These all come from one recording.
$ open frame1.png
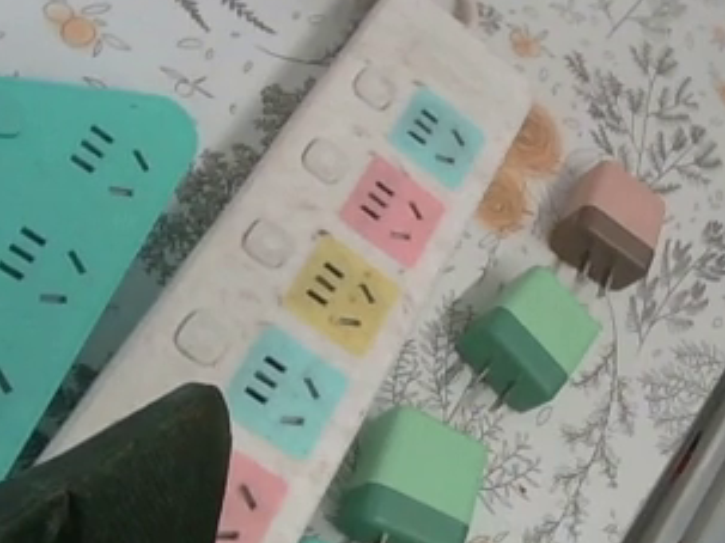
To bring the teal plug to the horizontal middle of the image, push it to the left.
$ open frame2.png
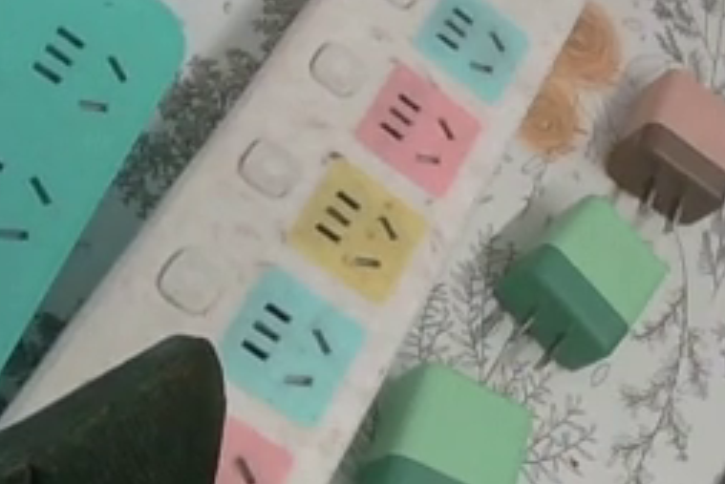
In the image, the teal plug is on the right.
